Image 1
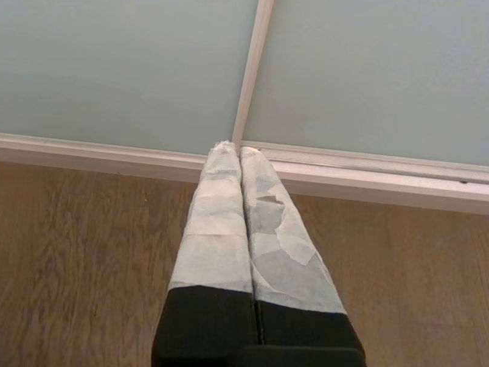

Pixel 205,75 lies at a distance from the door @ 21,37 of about 23.4 centimeters.
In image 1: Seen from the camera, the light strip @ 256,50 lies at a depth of 46.5 centimeters.
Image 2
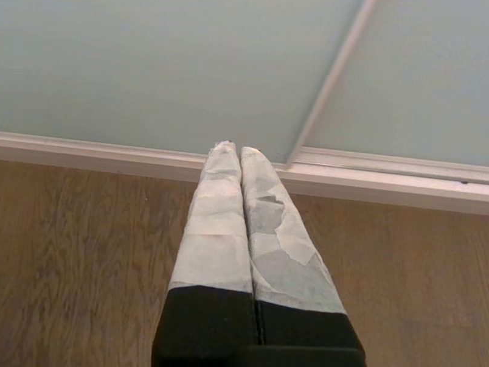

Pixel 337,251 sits 74.0 centimeters from the camera.
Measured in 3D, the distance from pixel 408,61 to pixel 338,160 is 22.5 centimeters.
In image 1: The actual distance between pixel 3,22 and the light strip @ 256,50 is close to 30.2 centimeters.
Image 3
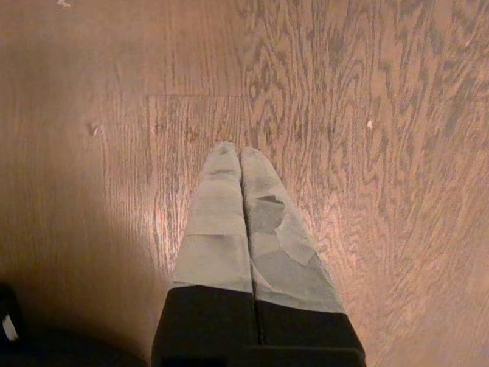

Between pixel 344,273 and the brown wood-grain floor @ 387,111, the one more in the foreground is the brown wood-grain floor @ 387,111.
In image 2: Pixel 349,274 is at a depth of 72.6 centimeters.
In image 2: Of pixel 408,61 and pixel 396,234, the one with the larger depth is pixel 396,234.
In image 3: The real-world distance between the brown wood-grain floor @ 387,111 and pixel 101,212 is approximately 42.0 centimeters.
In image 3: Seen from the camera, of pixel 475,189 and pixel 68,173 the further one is pixel 475,189.
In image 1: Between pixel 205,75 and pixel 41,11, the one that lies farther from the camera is pixel 205,75.
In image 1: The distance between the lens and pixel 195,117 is 58.6 centimeters.
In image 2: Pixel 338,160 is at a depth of 67.9 centimeters.
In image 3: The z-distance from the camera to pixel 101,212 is 54.8 centimeters.
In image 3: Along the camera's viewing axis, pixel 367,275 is 64.9 centimeters out.
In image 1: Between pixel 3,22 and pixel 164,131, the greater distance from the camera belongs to pixel 164,131.
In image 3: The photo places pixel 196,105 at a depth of 50.6 centimeters.
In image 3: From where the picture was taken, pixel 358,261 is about 63.7 centimeters away.
